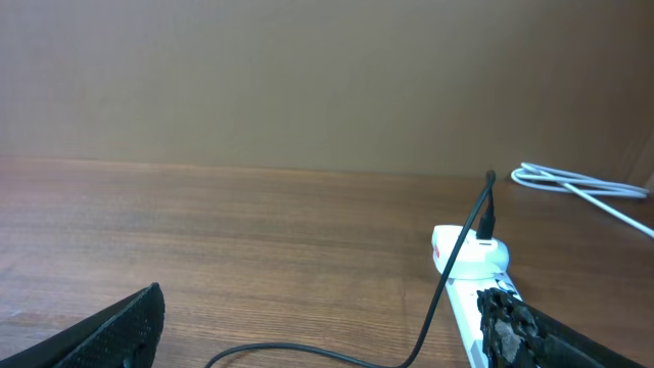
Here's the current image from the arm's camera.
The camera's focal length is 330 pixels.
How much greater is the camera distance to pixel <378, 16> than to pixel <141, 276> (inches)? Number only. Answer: 6.1
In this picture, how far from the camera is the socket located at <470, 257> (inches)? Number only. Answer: 13.1
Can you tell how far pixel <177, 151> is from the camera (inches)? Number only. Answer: 25.7
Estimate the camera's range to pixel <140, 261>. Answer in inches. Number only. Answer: 15.4
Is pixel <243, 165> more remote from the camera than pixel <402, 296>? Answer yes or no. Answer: Yes.
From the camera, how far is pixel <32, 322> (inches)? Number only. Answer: 12.2
